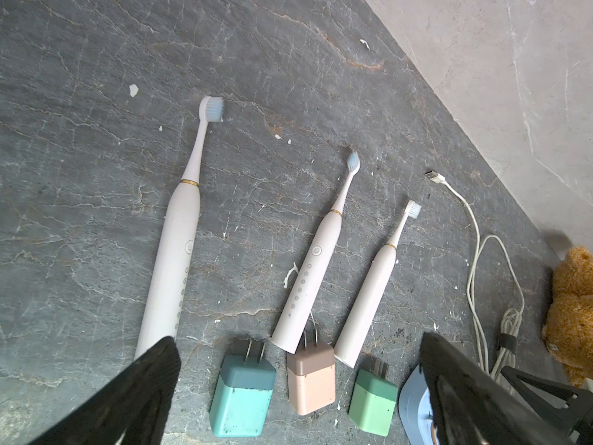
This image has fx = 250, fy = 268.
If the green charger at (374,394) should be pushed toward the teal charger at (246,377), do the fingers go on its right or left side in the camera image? Right.
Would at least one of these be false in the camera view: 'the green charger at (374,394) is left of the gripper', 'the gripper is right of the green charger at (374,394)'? Yes.
